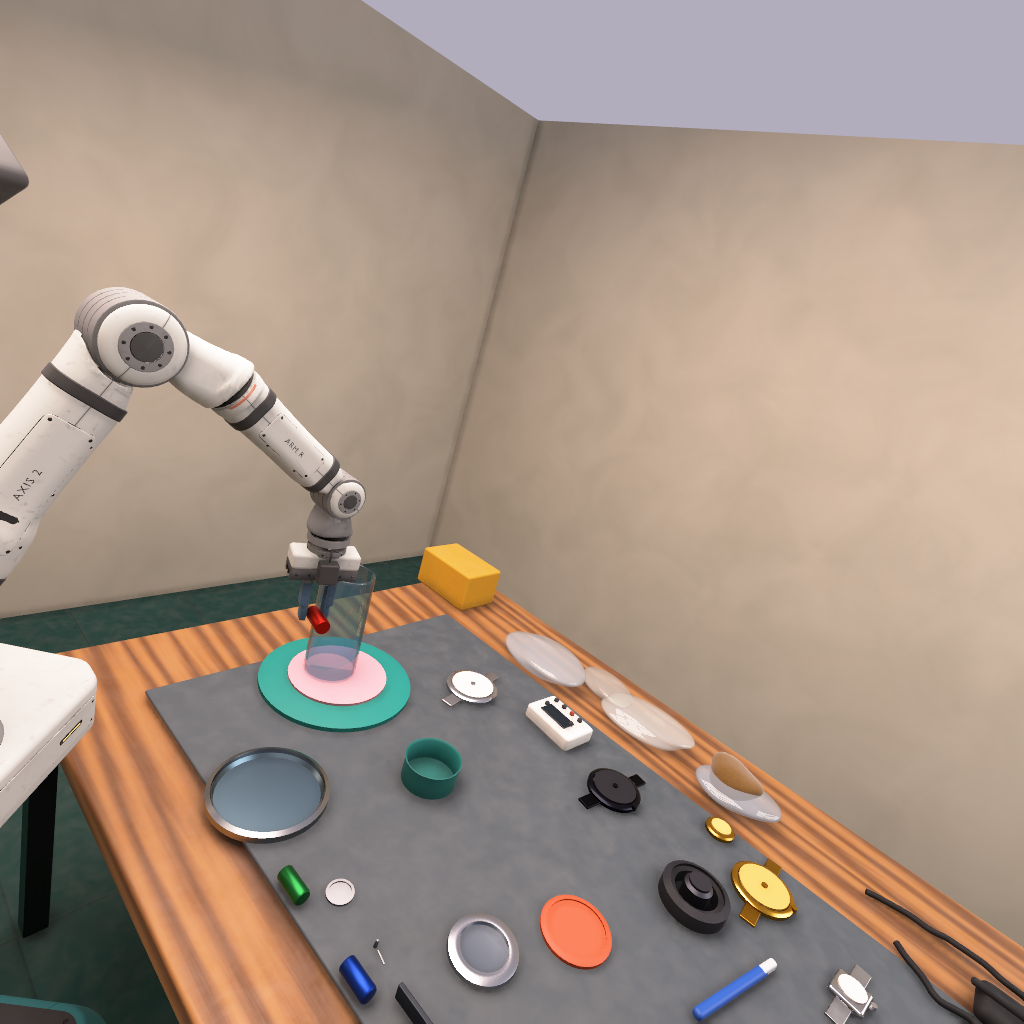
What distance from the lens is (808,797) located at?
263.2 centimetres

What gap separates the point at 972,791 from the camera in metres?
2.259

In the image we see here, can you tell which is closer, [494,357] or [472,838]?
[472,838]

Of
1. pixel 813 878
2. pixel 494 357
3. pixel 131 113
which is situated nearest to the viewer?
pixel 813 878

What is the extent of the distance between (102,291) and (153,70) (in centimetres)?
200.0

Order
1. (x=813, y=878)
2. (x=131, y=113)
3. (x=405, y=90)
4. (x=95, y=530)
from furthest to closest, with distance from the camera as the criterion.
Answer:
(x=405, y=90) > (x=95, y=530) > (x=131, y=113) > (x=813, y=878)

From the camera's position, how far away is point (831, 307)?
2.462m

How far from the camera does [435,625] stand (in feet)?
5.856

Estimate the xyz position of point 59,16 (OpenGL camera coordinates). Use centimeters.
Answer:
(-136.7, 149.7, -187.6)

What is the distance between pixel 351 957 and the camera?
0.849 meters

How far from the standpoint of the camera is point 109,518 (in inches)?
101.12

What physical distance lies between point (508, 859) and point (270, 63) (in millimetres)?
2749

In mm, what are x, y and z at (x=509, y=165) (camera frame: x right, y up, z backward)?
(-13, 1844, -3305)

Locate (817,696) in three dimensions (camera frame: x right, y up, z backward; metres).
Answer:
(1.271, -0.767, -2.584)

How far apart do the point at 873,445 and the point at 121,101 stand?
292.7 centimetres

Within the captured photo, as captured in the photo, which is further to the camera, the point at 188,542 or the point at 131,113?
the point at 188,542

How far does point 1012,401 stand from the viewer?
2119 mm

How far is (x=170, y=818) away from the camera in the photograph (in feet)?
3.325

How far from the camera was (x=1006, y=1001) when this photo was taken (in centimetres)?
106.5

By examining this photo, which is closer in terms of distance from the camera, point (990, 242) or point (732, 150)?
point (990, 242)

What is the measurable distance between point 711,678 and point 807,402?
4.257ft

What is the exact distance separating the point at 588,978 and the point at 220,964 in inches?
20.75

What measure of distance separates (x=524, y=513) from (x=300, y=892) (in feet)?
8.920
